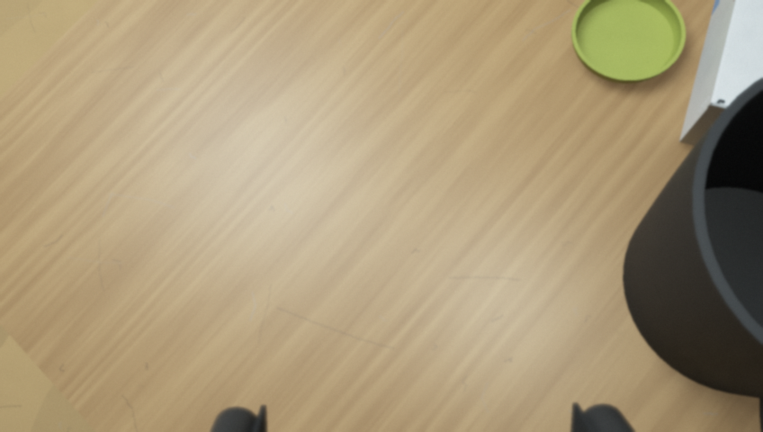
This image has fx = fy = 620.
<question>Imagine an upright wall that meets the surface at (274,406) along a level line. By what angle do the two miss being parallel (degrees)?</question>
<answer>approximately 90°</answer>
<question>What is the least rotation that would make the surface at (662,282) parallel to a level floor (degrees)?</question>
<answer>approximately 87°</answer>
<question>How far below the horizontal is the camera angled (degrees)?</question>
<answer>approximately 72°</answer>
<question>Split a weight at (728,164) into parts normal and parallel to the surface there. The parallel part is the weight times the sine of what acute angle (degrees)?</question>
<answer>approximately 86°</answer>
